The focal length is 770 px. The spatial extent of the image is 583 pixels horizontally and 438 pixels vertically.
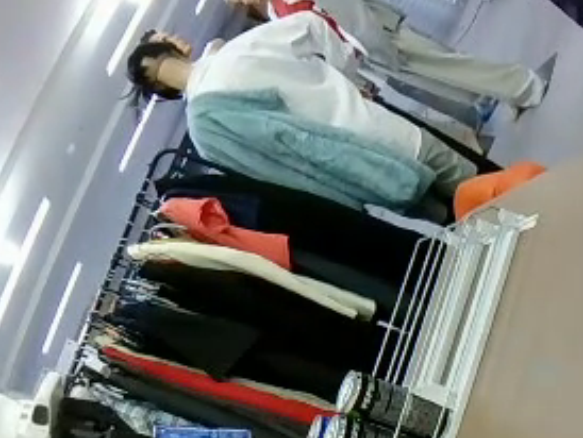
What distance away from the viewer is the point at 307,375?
1.995 metres

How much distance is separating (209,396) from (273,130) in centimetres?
83.4

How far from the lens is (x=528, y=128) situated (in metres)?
3.730

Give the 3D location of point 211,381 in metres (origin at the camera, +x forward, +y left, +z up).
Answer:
(1.876, 0.201, -0.399)

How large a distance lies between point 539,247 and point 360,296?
1.207 meters

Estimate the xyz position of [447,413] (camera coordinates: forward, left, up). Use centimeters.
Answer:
(94.4, -19.9, -24.6)

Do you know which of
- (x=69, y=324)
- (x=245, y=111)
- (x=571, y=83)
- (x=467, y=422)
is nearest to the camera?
(x=467, y=422)

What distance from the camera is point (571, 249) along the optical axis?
827 mm

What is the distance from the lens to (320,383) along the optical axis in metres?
1.991

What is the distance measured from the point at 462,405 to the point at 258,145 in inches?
58.77

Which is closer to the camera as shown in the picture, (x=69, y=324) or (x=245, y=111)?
(x=245, y=111)

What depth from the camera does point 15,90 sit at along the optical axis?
157.33 inches

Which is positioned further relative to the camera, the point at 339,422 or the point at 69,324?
the point at 69,324

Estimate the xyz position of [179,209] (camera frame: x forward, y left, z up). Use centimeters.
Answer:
(208.5, 30.3, 3.0)

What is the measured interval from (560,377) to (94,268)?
5.048 m

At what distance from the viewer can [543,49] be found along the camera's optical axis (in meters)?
4.003

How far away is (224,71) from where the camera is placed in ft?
7.633

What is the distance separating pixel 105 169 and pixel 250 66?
10.823ft

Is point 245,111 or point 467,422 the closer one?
point 467,422

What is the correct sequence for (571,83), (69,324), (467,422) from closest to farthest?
(467,422), (571,83), (69,324)

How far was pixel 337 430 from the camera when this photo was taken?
92.0 cm

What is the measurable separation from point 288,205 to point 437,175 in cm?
49.6

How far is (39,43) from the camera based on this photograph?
4.063 meters
